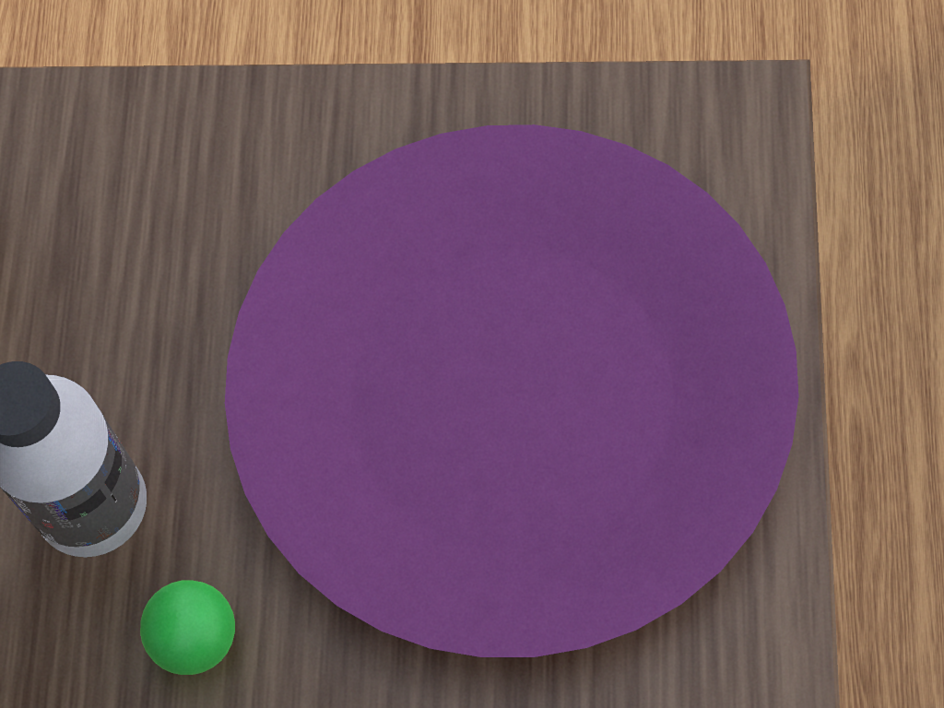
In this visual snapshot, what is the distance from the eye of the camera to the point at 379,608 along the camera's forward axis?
2.684 feet

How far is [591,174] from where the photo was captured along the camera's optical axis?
893 mm

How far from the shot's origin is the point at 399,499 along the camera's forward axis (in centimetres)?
85.5

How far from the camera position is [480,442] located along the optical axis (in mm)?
863

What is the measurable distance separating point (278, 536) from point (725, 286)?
22.1cm

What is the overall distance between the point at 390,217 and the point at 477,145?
0.05 meters

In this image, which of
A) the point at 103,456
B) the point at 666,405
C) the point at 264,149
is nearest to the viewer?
the point at 103,456

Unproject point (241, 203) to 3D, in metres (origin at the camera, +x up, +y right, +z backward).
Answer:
(0.069, -0.106, -0.919)

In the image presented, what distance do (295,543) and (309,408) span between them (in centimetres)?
6.6

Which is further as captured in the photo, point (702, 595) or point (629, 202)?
point (629, 202)

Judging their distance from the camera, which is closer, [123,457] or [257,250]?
[123,457]

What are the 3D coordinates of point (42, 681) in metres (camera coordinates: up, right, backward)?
(-0.137, -0.179, -0.838)

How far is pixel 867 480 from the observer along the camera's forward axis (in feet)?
5.87

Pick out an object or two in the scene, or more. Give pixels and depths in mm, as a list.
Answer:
- plate [512, 391]: 871 mm
- ball [187, 627]: 804 mm

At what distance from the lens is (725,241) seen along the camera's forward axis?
872 millimetres

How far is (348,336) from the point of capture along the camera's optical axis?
0.88m

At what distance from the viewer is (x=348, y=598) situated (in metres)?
0.82

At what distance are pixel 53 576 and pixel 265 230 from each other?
18.3 centimetres
